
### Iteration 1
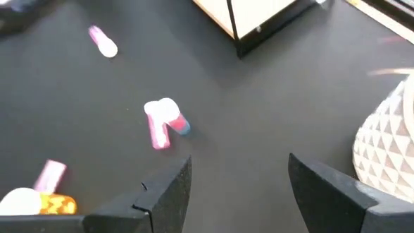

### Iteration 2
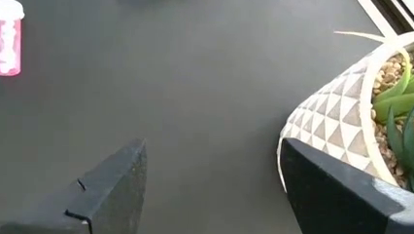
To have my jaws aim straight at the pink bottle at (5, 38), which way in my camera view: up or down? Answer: Up from the camera's view.
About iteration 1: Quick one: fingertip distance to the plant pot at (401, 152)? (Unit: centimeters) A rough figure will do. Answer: 14 centimeters from the fingertips.
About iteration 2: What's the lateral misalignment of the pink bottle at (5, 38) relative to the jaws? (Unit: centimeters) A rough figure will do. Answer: Something like 17 centimeters left.
